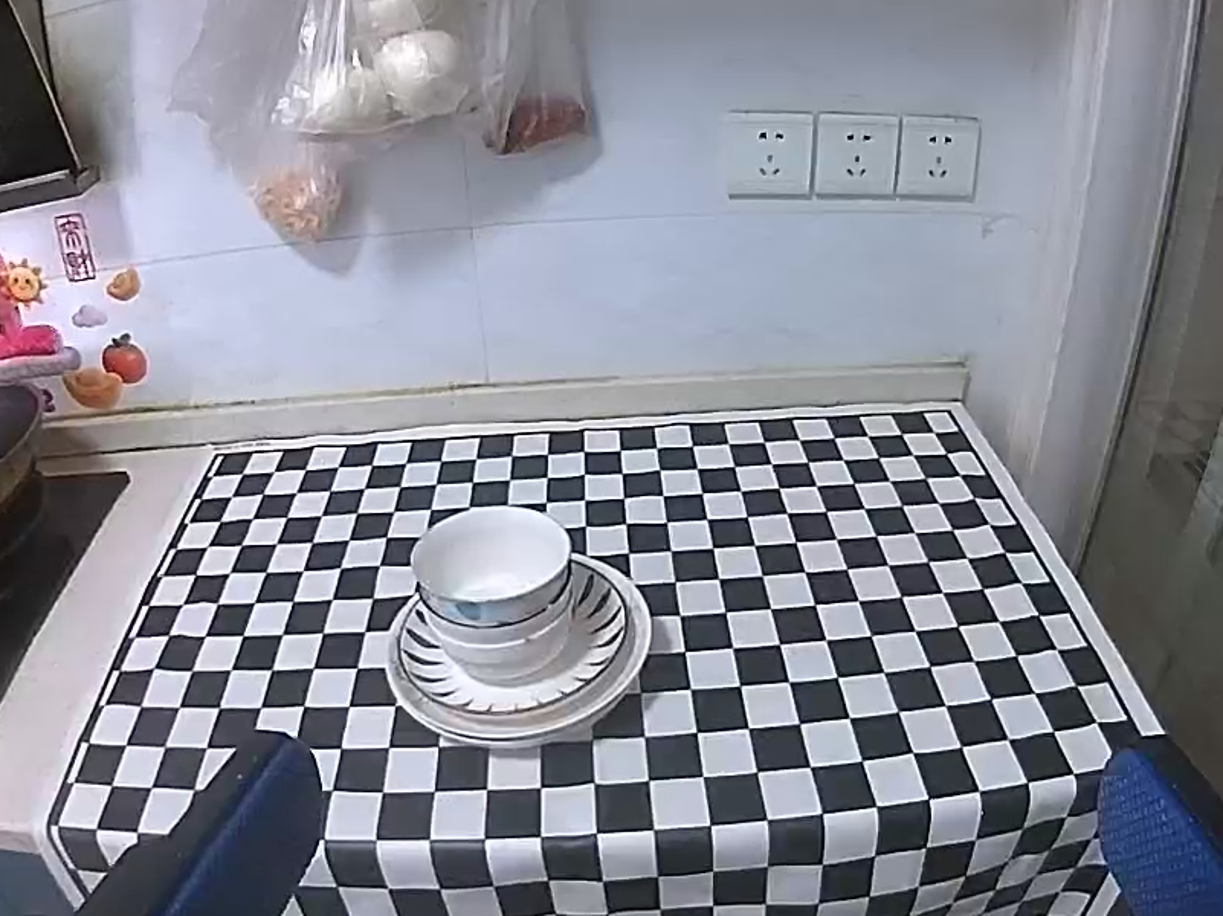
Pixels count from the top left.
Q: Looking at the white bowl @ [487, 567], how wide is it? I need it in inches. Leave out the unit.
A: 4.2
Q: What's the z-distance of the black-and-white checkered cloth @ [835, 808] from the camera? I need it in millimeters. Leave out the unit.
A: 574
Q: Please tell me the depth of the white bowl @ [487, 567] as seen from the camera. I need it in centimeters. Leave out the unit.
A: 61.6
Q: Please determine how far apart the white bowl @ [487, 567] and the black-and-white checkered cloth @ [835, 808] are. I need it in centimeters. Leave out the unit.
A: 27.7
